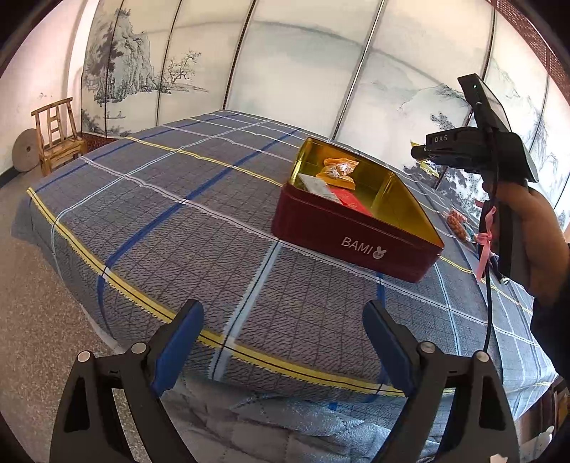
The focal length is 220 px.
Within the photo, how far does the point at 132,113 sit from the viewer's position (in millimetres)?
946

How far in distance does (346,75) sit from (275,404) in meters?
0.943

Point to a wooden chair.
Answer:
[59, 139]

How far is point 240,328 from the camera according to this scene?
0.125 metres

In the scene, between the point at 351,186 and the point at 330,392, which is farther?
the point at 351,186

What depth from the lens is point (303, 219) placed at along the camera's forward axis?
0.185m

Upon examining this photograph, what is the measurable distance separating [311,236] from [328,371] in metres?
0.114

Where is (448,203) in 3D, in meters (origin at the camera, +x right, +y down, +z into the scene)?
(0.569, -0.133, 0.593)

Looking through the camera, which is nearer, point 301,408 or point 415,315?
point 301,408

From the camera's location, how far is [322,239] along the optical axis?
19.3 cm

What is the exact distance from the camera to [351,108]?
0.712 meters

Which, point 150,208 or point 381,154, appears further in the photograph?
point 381,154

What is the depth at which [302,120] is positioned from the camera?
79.2 centimetres

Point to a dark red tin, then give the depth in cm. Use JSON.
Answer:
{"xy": [356, 231], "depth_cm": 18.2}

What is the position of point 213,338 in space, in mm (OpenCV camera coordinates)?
(-41, 57, 117)

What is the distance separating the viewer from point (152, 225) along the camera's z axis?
0.548 feet

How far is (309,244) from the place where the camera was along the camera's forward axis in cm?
19.9

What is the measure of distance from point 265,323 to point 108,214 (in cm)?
17.6

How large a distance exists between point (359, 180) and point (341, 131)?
1.694 ft
